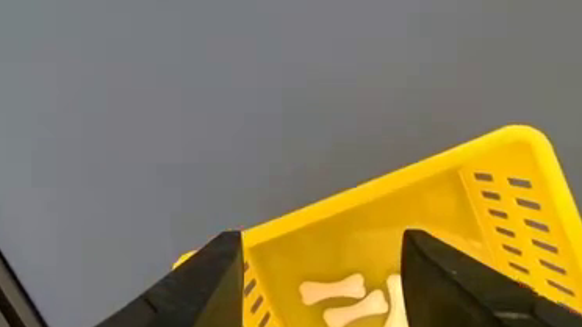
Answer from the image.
1. Distance of the small yellow bin at [368, 240] from the lens in mm? Tell me briefly.
Estimated at 200 mm.
2. Give me the depth of the spot at pixel [477, 80]. [mm] Tell me briefly.
Close to 189 mm.
3. At what distance from the camera does the spot at pixel [488, 61] appear in mm? Tell me briefly.
188 mm.
4. What's the camera depth reading for the spot at pixel [415, 130] in mm? Tell me briefly.
Estimated at 194 mm.
5. Tell which is farther away: the spot at pixel [470, 22] or the spot at pixel [534, 313]. Tell me briefly.
The spot at pixel [470, 22] is farther.
6. Camera distance of the spot at pixel [0, 313] in mm? Tell me briefly.
219 mm.
